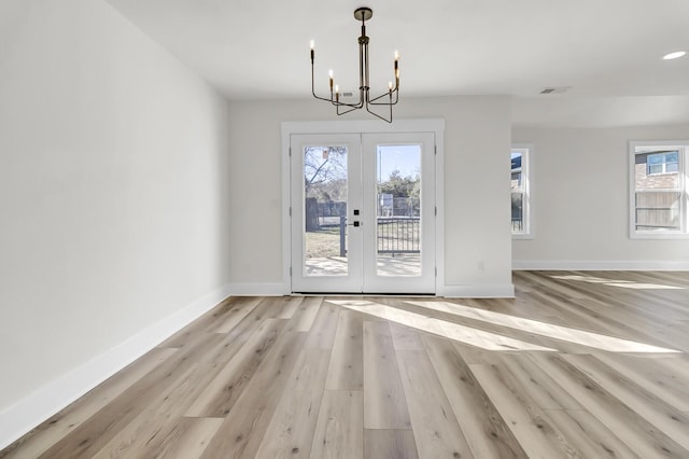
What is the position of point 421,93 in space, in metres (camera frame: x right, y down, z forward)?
(0.93, -1.65, 4.44)

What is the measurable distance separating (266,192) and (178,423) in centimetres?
324

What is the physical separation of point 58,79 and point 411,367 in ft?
9.16

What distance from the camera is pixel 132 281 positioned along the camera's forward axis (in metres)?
2.75

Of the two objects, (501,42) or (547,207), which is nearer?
(501,42)

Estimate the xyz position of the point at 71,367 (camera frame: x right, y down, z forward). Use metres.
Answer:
(-1.60, 0.81, 2.15)

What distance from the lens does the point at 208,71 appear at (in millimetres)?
3750

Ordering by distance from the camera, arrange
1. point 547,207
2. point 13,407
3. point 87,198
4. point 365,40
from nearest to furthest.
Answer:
1. point 13,407
2. point 87,198
3. point 365,40
4. point 547,207

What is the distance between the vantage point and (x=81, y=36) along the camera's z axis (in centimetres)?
227

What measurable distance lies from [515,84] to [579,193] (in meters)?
3.52

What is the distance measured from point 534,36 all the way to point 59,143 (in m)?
3.50

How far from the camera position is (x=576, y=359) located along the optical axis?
2652mm

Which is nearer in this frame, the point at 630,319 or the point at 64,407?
the point at 64,407

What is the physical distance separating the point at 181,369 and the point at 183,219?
59.7 inches

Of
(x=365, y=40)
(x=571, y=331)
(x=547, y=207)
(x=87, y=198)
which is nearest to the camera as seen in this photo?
(x=87, y=198)

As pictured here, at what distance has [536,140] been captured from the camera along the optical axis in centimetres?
669

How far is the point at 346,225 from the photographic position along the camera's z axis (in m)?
4.74

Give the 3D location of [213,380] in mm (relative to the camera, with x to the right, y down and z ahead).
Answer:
(-836, 967, 2350)

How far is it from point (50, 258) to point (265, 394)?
1.41 m

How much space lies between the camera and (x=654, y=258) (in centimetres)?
656

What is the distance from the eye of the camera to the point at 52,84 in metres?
2.05

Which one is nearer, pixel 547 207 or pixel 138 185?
pixel 138 185

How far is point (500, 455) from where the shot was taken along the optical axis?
1595mm
